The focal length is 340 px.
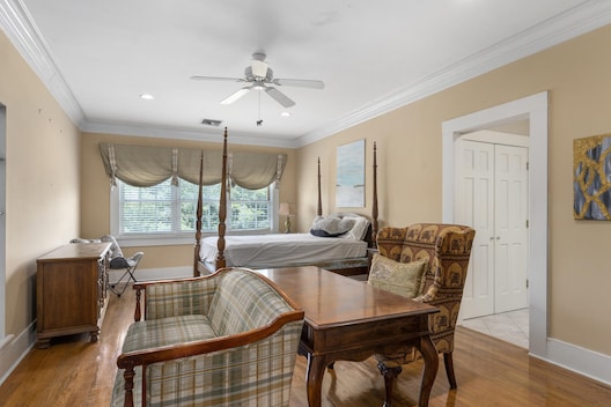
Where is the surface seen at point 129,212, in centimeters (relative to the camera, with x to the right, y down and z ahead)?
(-310, 15, 586)

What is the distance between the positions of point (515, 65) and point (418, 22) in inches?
41.6

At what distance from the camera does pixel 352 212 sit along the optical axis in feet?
17.1

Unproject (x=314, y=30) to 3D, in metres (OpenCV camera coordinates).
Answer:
(0.06, -1.39, 2.75)

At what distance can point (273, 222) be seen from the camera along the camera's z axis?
6.97 m

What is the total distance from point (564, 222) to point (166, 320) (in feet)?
9.88

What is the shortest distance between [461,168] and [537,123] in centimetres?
86

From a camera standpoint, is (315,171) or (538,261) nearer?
(538,261)

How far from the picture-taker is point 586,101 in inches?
102

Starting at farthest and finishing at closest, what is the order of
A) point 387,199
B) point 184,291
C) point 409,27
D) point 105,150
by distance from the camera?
point 105,150 > point 387,199 > point 409,27 > point 184,291

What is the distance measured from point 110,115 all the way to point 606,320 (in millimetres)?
6195

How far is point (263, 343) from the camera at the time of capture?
1.38 meters

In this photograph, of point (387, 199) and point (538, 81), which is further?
point (387, 199)

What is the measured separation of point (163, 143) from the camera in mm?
6020

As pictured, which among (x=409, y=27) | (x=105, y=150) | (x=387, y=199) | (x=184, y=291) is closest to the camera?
(x=184, y=291)

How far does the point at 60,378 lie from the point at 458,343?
3283mm

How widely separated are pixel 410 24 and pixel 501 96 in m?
1.14

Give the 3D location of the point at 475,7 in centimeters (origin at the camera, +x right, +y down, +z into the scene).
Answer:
(120, -139, 248)

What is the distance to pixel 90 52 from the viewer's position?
310 centimetres

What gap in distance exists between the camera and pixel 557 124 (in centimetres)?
276

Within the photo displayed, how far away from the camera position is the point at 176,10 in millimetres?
2458

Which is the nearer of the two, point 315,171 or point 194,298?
point 194,298

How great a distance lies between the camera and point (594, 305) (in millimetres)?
2528
